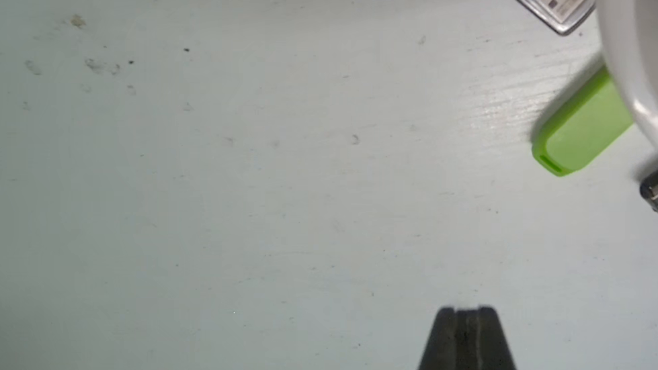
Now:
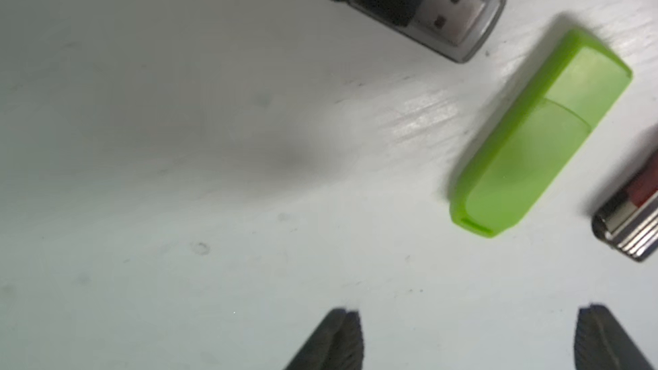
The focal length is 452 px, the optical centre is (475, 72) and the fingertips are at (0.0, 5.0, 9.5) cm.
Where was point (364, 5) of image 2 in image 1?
out of view
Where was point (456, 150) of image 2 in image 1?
[544, 104]
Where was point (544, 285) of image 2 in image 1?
[592, 231]
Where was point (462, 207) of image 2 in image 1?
[542, 146]
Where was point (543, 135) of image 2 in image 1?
[609, 107]
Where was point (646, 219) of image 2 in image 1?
out of view
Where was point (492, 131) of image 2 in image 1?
[574, 93]
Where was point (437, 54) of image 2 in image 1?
[546, 25]
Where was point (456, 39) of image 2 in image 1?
[561, 17]
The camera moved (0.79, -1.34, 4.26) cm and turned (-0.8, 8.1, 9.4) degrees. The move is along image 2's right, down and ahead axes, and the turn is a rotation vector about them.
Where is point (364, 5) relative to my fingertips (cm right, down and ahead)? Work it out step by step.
Same point in image 1: out of view, so can't triangulate
Depth ≈ 9.0 cm
Right of the camera = (x − centre x) × depth / focal length = (364 − 475) × 9.0 / 452 = -2.2 cm
Down from the camera = (y − centre y) × depth / focal length = (5 − 72) × 9.0 / 452 = -1.3 cm
From the fingertips = (right, down, depth) − fingertips = (-2.2, -1.3, 9.0) − (0.0, 5.0, 9.5) = (-2.2, -6.3, -0.5) cm
Between the fingers? no
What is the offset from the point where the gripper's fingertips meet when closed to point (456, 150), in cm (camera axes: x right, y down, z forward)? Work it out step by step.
Same point in image 1: (544, 104)
Lens distortion: small
Corrected for the turn = (544, 104) rotated by (0.8, -8.1, -9.4) degrees = (484, 91)
Parallax in y = 91 − 150 = -59 px
Pixels from centre = 91 − 72 = 19 px
Depth = (focal length × move down − pixels from centre × move ahead) / parallax = (452 × (-1.34) − 19 × 4.26) / (-59) = (-605.68 − 80.94) / (-59) = -686.62 / (-59) = 11.6 cm
Right of the camera = (x − centre x) × depth / focal length = (456 − 475) × 11.6 / 452 = -0.5 cm
Down from the camera = (y − centre y) × depth / focal length = (150 − 72) × 11.6 / 452 = 2.0 cm
From the fingertips = (right, down, depth) − fingertips = (-0.5, 2.0, 11.6) − (0.0, 5.0, 9.5) = (-0.5, -3.0, 2.1) cm
Between the fingers? no
